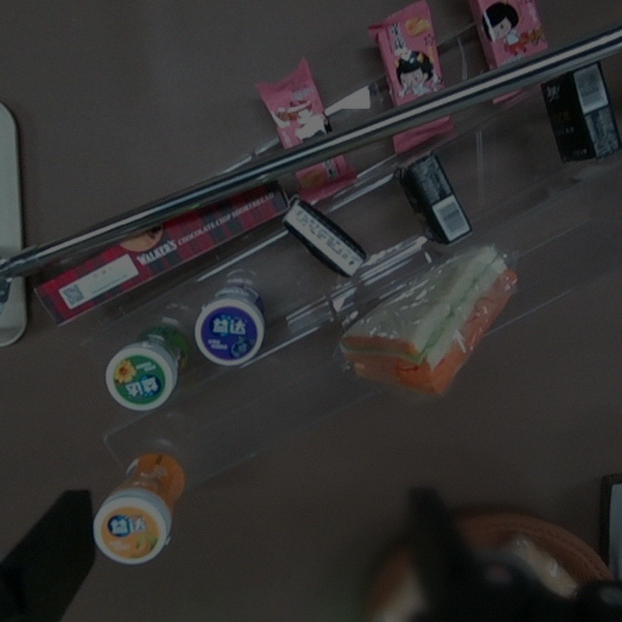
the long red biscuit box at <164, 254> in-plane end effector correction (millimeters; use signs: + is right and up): -103, 60
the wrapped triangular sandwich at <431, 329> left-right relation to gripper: right
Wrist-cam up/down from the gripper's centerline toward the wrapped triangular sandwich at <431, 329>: up
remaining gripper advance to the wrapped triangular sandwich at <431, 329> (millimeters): 202
